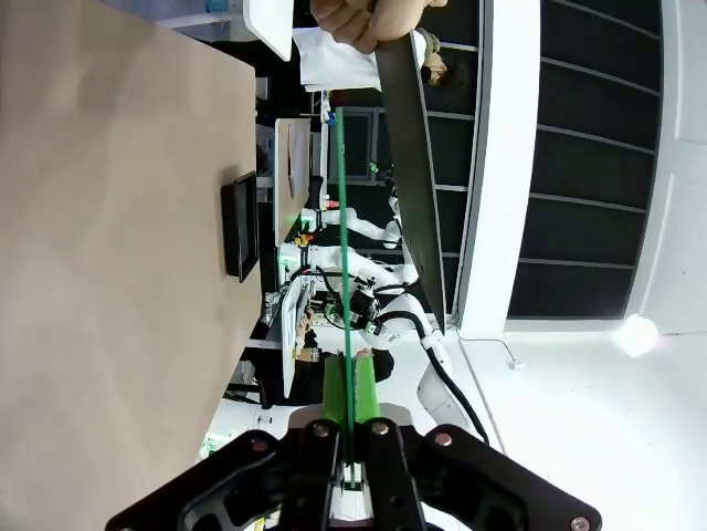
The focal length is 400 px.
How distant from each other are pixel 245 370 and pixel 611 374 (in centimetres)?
421.0

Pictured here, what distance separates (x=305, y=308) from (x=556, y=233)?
147.45 inches

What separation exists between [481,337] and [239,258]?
16.025ft

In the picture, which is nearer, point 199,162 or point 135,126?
point 135,126

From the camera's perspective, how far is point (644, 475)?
262.9cm

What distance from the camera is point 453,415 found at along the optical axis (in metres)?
0.971

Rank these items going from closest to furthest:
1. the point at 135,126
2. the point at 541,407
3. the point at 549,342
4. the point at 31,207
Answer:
the point at 31,207, the point at 135,126, the point at 541,407, the point at 549,342

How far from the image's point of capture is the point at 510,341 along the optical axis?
4.950m

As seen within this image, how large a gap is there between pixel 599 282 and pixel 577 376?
165.7 cm

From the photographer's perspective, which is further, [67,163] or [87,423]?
[87,423]

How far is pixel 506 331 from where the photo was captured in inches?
203.08

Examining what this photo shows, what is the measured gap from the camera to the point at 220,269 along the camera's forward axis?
66.6 centimetres

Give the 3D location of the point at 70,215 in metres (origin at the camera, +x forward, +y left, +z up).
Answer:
(0.262, 0.226, 0.045)

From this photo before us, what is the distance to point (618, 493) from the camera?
2524 millimetres

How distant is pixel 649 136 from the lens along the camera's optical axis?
4154mm

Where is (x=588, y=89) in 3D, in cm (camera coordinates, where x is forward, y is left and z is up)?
(399.1, -291.0, 225.5)

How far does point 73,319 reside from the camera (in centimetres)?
27.0

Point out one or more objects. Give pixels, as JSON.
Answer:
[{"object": "PCB", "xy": [344, 254]}]
